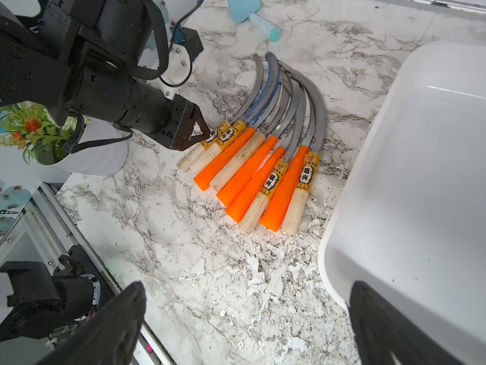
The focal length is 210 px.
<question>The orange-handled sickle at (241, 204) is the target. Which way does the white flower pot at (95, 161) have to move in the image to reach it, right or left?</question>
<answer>right</answer>
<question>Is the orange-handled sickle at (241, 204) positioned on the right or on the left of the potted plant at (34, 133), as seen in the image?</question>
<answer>right</answer>
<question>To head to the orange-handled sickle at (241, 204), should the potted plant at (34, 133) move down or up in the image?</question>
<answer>down</answer>
